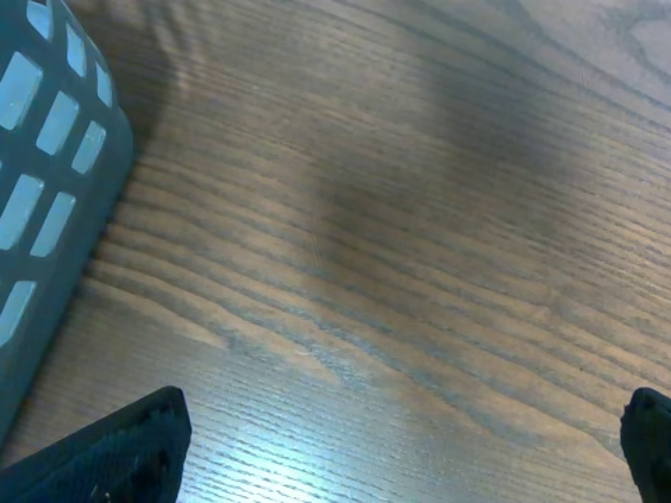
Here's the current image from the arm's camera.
If the end effector wanted to touch the grey plastic lattice basket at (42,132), how should it shift along each of its own axes? No need to be exact. Answer in a sentence. Your fingertips get to the grey plastic lattice basket if you move the hand 0.12 metres left, 0.04 metres up and 0.09 metres forward.
